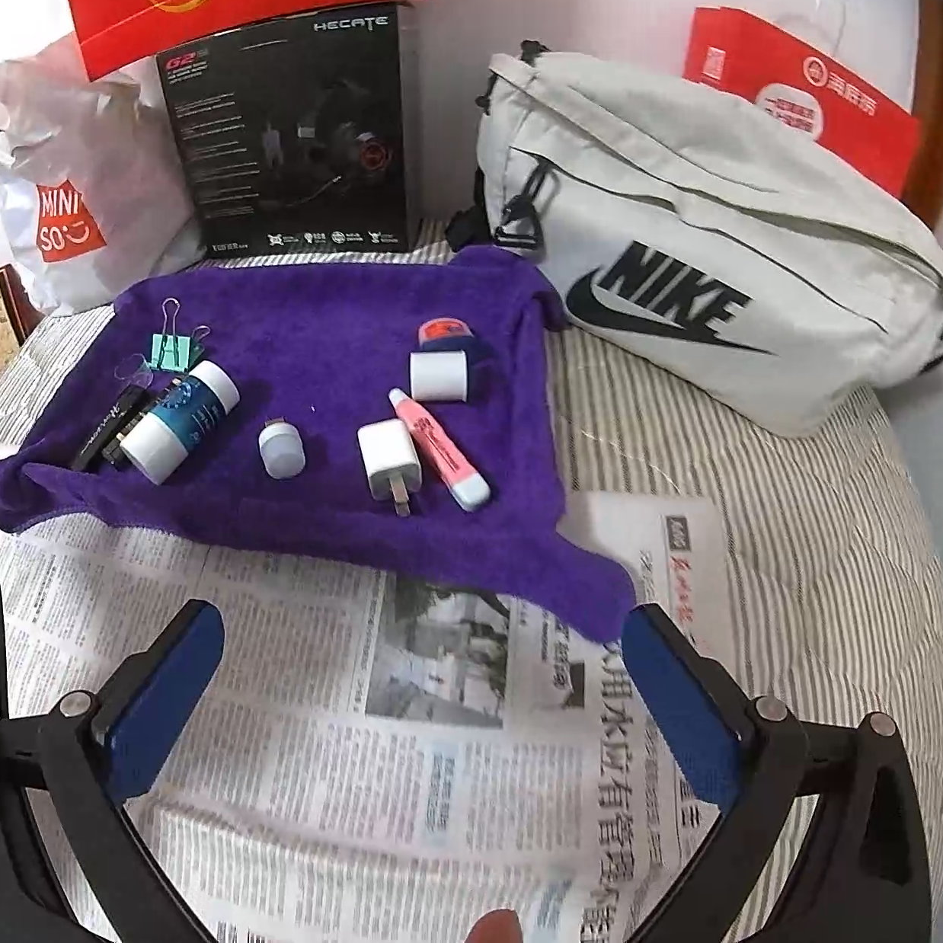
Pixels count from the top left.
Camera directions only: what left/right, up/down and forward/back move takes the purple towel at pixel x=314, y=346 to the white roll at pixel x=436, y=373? right by 8.3 cm, down by 3.2 cm, back by 5.4 cm
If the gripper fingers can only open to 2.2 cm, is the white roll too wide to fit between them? yep
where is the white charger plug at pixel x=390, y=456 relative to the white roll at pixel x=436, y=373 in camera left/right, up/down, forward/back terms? left by 2.3 cm, down by 4.7 cm, back by 3.5 cm
